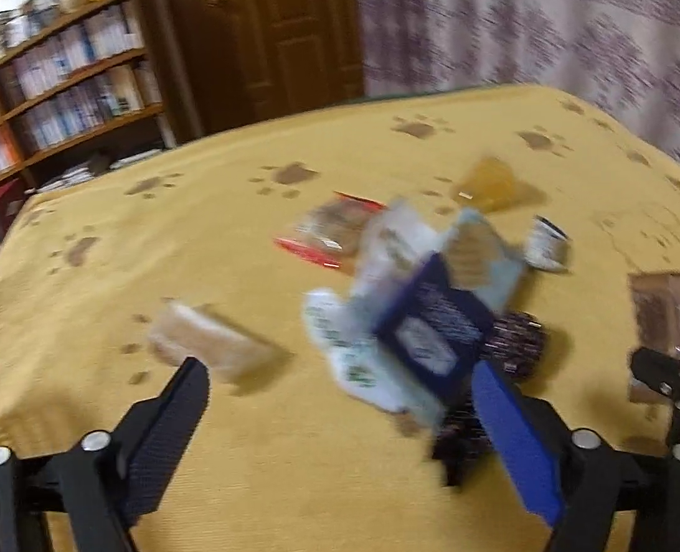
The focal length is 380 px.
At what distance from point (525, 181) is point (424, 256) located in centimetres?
16.7

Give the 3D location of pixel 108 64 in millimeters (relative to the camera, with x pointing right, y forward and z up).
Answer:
(-929, 1148, 833)

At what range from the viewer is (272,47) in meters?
1.435

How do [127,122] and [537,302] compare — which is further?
[127,122]

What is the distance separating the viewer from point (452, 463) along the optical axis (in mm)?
147

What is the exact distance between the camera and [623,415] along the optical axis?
152 mm

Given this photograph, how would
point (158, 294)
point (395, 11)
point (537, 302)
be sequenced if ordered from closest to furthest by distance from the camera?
point (537, 302) < point (158, 294) < point (395, 11)

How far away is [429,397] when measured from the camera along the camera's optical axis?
0.535ft

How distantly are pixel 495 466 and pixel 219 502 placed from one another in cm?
13.1

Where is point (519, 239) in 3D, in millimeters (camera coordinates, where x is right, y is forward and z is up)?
(131, 257, 25)

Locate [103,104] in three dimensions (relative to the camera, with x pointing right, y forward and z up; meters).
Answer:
(-1.015, 1.287, 0.723)

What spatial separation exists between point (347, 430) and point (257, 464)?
0.048 m

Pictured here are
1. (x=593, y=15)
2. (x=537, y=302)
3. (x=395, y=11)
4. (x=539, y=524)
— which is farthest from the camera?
(x=395, y=11)

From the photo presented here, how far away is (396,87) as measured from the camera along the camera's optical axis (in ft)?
4.277

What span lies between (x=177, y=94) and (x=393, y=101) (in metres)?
1.356

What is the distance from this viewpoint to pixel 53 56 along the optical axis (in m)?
1.072

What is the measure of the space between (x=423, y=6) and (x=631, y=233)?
1.164 m

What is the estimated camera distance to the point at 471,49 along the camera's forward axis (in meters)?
0.908

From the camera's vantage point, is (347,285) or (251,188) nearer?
(347,285)

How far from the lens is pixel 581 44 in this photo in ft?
1.611

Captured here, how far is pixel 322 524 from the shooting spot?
0.145 metres

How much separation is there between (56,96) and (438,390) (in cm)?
184.3

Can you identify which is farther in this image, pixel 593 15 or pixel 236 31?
pixel 236 31
